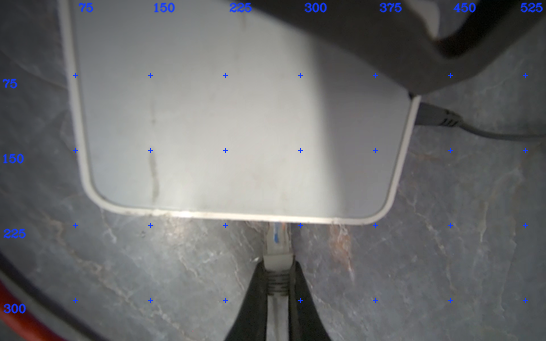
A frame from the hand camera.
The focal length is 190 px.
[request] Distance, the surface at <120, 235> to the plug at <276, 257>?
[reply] 7.1 centimetres
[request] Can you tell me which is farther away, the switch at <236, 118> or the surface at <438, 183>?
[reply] The surface at <438, 183>
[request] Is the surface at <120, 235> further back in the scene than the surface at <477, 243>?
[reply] Nope
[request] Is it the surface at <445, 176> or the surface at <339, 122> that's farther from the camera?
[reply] The surface at <445, 176>
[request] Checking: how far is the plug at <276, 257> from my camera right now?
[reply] 8.5 centimetres
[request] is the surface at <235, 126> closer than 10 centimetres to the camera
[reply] Yep
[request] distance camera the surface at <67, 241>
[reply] 8.4 centimetres
